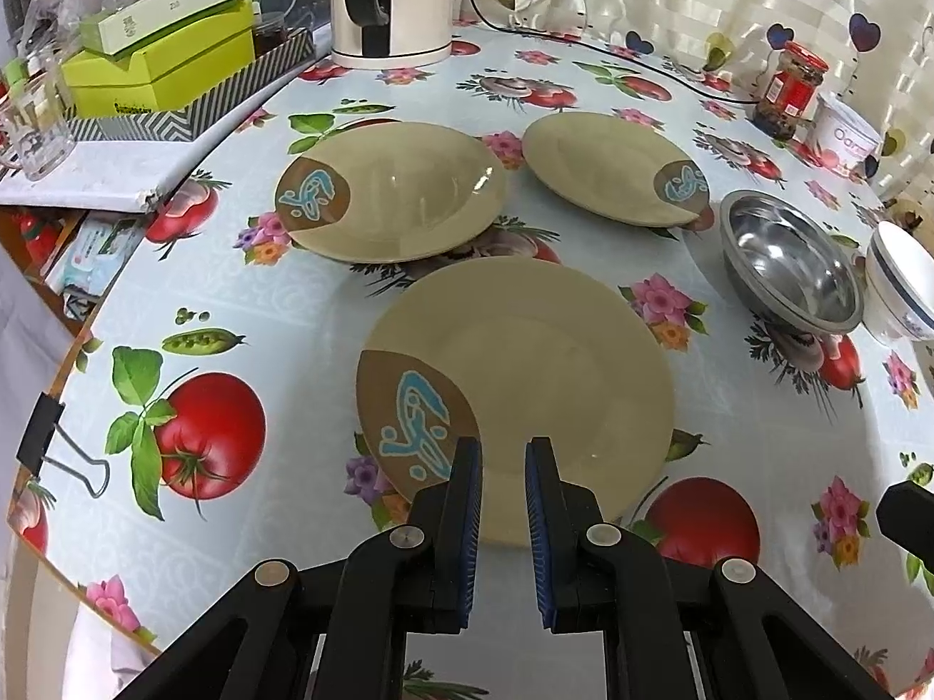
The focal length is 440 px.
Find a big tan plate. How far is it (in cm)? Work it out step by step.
Pixel: (508, 352)
Opposite edges: (376, 325), (659, 470)
Apparent size = sqrt((659 - 376)^2 + (470 - 325)^2) = 318 px
True size ≈ 14.8 cm
Depth = focal length * true size / apparent size = 440 * 14.8 / 318 = 20.5 cm
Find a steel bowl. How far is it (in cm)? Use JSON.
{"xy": [785, 265], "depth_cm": 29.0}
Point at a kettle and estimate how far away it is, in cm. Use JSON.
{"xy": [385, 13], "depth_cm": 33.2}
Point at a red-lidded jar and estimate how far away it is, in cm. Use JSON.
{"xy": [801, 71], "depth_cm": 36.7}
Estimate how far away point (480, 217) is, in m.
0.250
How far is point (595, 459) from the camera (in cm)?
19.0
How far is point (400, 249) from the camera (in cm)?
23.2
